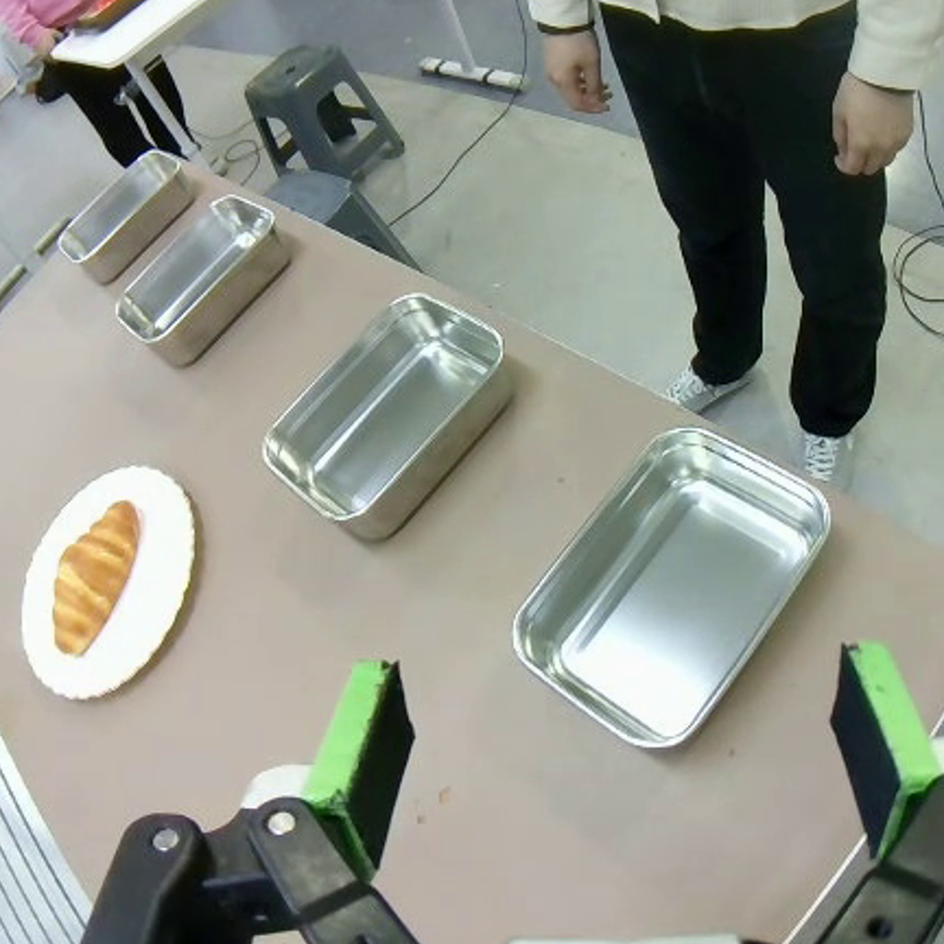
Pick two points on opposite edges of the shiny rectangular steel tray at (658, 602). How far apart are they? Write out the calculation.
Real size ≈ 19.1 cm
Opposite edges: (582, 706), (762, 459)
Size in the image = √((762 - 582)² + (706 - 459)²) = 306 px
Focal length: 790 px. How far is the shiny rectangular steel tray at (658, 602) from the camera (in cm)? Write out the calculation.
Depth = focal length × real size / size in the image = 790 × 19.1 / 306 = 49.3 cm
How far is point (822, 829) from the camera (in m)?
0.41
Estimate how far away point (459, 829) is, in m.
0.45
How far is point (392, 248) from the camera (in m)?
1.76
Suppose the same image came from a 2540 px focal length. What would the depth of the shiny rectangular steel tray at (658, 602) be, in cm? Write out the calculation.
Depth = focal length × real size / size in the image = 2540 × 19.1 / 306 = 158.5 cm
